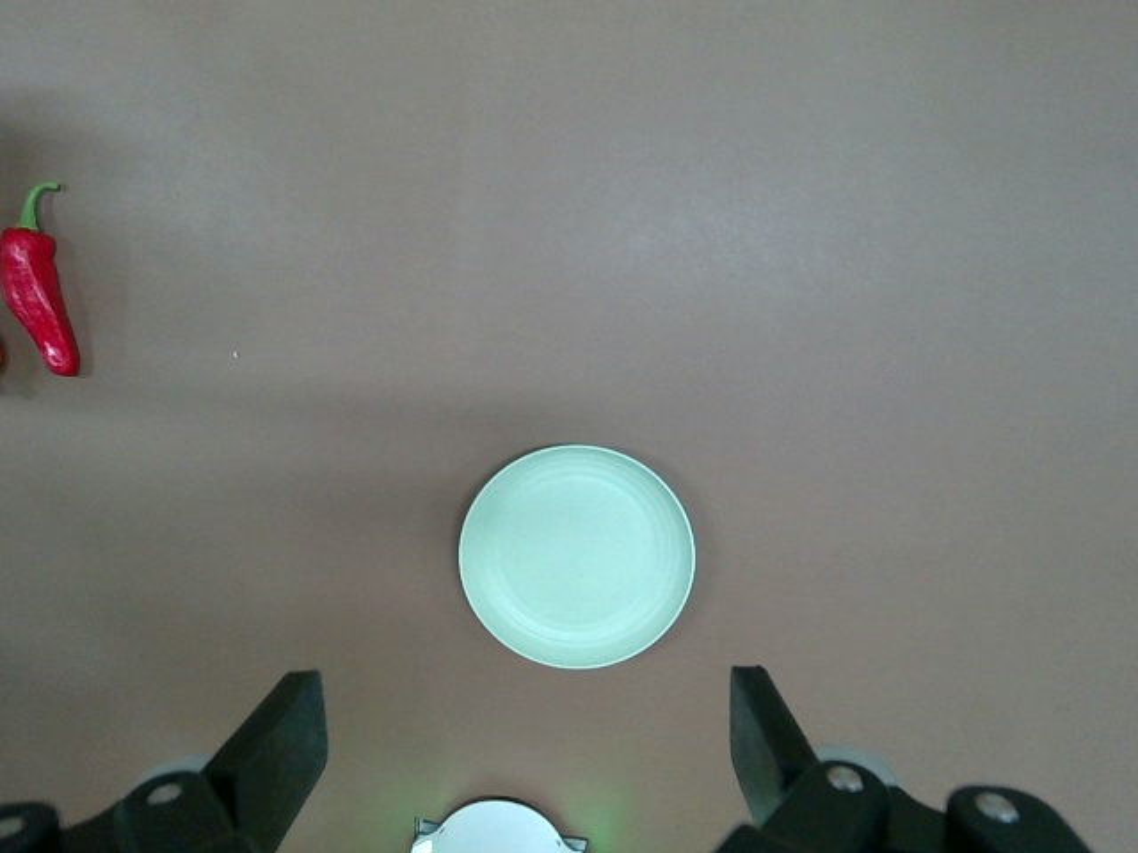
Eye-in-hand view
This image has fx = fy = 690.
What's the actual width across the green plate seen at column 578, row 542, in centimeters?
22.2
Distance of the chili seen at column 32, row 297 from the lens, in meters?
0.605
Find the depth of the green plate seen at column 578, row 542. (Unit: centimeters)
66.2
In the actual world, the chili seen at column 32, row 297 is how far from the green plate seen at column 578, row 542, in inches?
21.2
